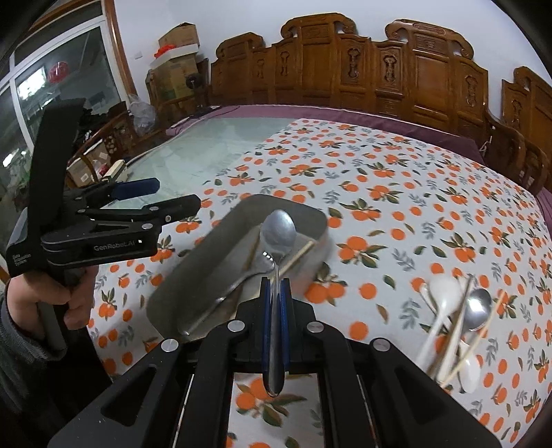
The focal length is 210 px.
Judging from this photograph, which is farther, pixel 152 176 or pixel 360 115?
pixel 360 115

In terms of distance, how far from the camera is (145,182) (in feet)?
0.66

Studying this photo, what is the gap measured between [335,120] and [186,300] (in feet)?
3.31

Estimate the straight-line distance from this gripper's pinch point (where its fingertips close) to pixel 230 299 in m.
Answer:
0.13

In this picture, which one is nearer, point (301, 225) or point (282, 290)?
point (282, 290)

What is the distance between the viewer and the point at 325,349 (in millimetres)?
65

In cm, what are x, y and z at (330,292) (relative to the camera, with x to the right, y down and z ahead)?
(6.2, 6.7, 22.6)

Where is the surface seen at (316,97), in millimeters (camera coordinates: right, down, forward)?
(263, -857, 1133)

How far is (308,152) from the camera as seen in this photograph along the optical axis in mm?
460

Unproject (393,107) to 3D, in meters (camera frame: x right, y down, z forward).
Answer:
(0.655, -0.693, 0.886)

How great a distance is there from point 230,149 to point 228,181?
0.19m

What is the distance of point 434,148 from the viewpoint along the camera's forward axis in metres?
0.42

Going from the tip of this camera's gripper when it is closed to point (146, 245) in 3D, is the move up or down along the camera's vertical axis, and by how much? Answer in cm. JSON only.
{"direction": "up", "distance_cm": 2.9}

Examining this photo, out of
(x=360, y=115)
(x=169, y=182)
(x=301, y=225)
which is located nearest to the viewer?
(x=301, y=225)

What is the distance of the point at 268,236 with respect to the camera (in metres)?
0.15

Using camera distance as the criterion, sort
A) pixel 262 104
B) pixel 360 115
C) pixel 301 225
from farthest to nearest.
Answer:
pixel 262 104 → pixel 360 115 → pixel 301 225

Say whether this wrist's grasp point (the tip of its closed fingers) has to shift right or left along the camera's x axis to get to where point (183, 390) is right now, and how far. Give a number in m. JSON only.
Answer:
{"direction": "left", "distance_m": 0.035}

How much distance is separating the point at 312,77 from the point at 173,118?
3.893 ft

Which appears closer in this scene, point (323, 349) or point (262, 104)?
point (323, 349)

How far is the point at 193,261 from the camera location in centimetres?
23.3

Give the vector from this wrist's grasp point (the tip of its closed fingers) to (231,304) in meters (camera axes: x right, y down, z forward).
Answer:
(-0.051, 0.047, 0.104)

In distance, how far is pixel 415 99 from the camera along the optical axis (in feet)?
2.57

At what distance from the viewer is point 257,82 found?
1305mm

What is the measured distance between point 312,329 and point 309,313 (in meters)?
0.02

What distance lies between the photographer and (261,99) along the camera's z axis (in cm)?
136.6

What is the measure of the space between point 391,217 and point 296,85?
1297 millimetres

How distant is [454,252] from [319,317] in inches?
8.59
